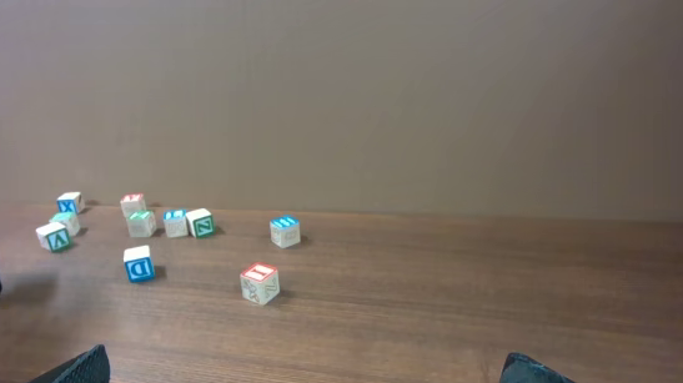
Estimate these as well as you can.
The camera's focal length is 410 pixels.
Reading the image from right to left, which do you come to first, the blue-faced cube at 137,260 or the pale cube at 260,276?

the pale cube

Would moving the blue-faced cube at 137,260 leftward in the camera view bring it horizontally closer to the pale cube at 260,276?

no

